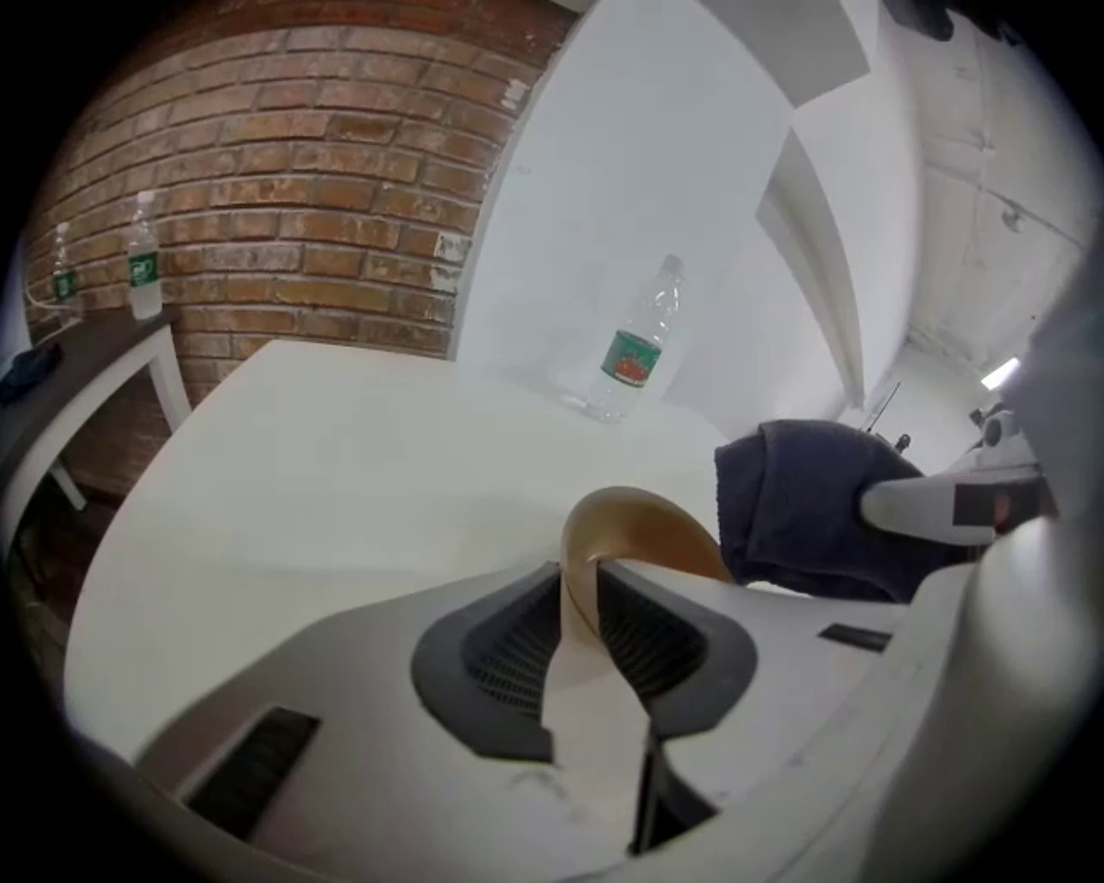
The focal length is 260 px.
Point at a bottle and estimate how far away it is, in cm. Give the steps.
Position in the image: (630, 359)
Opposite edges: (619, 329), (660, 349)
Apparent span = sqrt((660 - 619)**2 + (349 - 329)**2) = 46 px
True span ~ 5.6 cm
Depth = focal length * true span / apparent span = 260 * 5.6 / 46 = 31.7 cm
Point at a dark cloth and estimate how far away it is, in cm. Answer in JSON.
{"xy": [790, 483], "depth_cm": 10.5}
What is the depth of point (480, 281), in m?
0.283
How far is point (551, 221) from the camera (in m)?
0.263
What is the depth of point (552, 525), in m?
0.185
